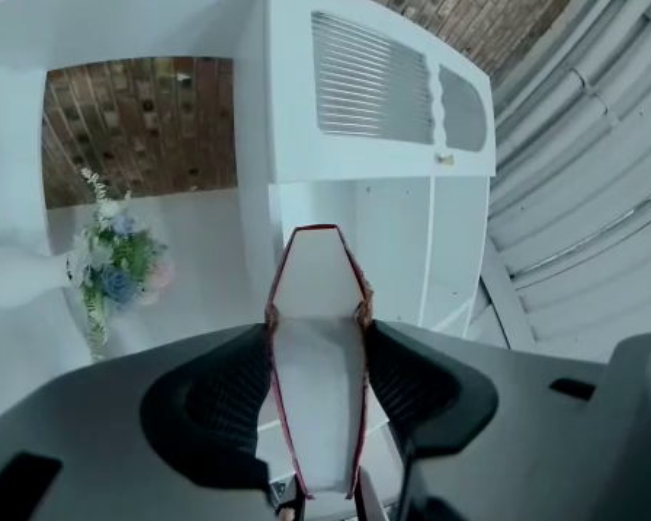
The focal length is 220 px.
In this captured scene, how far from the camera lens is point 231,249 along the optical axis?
2.975ft

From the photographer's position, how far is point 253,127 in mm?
273

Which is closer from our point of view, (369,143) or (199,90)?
(369,143)

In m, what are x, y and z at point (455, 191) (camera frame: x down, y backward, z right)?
(-0.219, -0.654, 0.442)

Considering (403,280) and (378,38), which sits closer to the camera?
(378,38)

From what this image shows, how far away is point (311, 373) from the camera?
0.10 meters

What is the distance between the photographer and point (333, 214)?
23.99 inches

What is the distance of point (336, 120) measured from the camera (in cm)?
26.1

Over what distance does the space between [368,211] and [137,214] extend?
919mm

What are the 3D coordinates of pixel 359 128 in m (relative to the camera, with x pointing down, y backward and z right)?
(-0.191, -0.282, 0.052)

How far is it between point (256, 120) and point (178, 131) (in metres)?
0.57

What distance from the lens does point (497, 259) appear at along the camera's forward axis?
1572 mm

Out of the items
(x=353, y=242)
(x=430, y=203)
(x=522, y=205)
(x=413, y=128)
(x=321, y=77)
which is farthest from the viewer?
(x=522, y=205)

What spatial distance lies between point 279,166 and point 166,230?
0.82 metres

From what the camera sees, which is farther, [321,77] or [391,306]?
[391,306]

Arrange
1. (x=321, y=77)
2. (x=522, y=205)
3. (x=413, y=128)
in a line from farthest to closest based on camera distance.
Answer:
(x=522, y=205)
(x=413, y=128)
(x=321, y=77)

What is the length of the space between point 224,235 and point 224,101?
1.792 ft

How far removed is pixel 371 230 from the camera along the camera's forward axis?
59.4cm

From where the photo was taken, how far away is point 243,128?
0.33 meters

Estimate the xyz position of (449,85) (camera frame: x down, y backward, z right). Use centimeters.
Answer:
(-38.8, -36.5, 29.4)

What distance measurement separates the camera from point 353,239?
0.67 meters

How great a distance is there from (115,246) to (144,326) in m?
0.63

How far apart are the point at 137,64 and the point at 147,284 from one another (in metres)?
0.58
